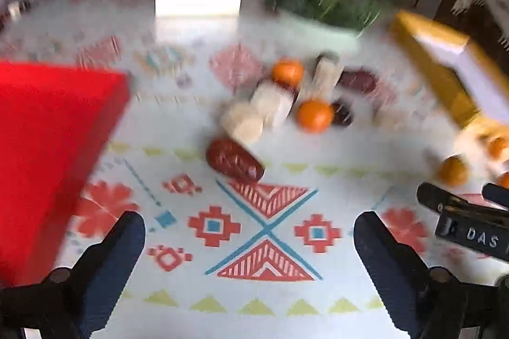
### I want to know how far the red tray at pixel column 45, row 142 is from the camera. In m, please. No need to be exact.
0.22m.

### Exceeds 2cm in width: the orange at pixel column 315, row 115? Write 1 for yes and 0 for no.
1

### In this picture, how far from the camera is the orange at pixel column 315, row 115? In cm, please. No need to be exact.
26cm.

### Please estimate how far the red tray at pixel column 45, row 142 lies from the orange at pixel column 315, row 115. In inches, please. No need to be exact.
10in.

